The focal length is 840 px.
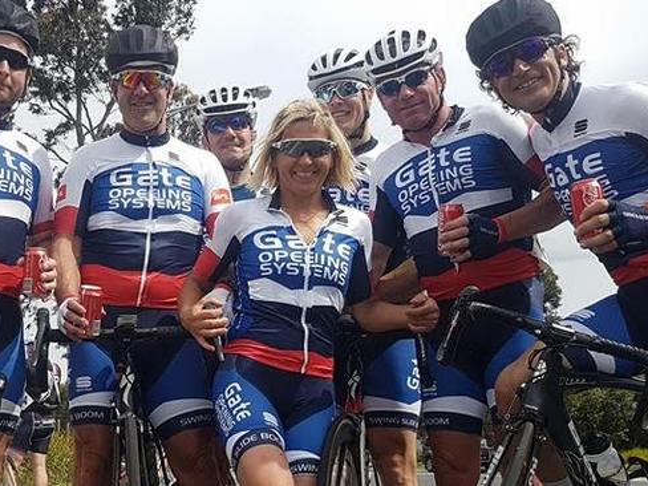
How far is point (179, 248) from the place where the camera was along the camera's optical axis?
14.8 ft

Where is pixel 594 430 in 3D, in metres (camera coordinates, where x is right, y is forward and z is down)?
(1.19, 3.76, 0.83)

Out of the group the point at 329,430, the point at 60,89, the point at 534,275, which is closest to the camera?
the point at 329,430

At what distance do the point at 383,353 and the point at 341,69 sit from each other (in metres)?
2.13

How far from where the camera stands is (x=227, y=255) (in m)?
4.18

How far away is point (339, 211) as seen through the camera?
14.1ft

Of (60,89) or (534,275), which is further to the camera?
(60,89)

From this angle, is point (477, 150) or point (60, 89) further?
point (60, 89)

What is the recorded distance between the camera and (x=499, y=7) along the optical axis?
157 inches

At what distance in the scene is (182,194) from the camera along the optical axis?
4.55 meters

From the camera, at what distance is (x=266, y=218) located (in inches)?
164

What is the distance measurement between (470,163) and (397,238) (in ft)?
2.20

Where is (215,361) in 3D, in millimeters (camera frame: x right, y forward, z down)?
(-546, 4242, 600)

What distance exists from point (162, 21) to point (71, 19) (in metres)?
2.24

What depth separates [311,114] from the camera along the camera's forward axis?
168 inches

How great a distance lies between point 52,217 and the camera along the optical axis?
4714mm

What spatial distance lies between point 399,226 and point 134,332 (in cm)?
170

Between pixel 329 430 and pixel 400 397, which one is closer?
pixel 329 430

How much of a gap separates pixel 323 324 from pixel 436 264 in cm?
83

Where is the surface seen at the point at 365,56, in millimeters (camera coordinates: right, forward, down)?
(236, 4780, -1055)

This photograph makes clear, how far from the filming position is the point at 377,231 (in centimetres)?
482

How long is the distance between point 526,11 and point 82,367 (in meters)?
2.77

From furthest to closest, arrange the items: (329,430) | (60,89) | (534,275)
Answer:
(60,89) → (534,275) → (329,430)
